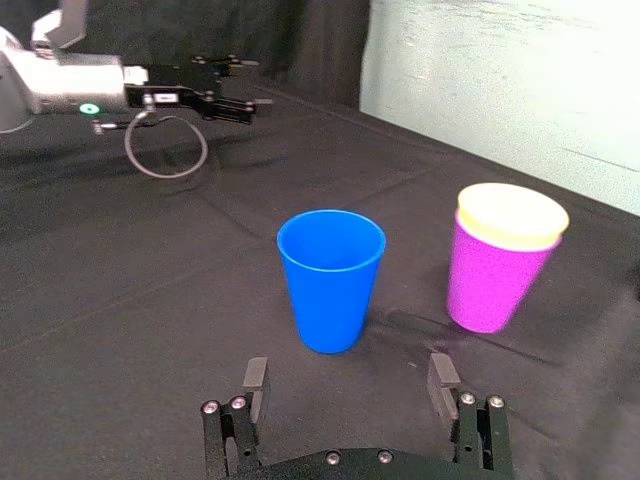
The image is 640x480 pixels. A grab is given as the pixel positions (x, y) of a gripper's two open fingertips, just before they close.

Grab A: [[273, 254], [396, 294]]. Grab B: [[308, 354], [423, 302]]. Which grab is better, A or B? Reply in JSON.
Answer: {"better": "A", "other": "slips"}

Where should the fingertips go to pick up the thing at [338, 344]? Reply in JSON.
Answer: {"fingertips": [[262, 272], [395, 277]]}

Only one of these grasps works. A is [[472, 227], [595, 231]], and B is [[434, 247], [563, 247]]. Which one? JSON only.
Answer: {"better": "B", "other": "finger_hits_object"}

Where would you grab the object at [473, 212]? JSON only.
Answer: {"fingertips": [[435, 227], [568, 265]]}

